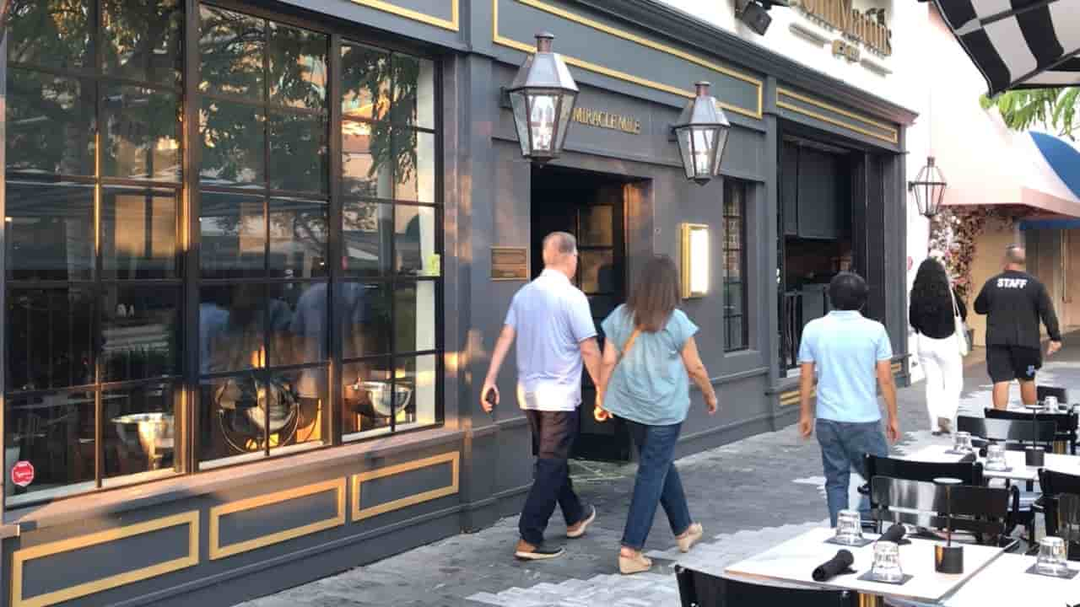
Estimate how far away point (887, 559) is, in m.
3.68
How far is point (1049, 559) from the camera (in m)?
3.81
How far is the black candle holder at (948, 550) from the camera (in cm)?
377.5
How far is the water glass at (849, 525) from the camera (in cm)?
421.9
